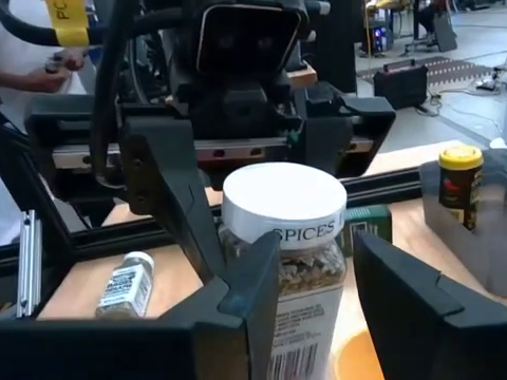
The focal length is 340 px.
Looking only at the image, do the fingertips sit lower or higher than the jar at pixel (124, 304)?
higher
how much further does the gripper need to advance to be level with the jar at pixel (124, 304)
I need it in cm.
23.1 centimeters
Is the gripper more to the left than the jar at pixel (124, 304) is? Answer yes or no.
no
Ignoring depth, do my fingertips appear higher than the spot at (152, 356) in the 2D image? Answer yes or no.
yes
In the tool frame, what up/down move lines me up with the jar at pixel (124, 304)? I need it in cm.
21.1 centimeters down
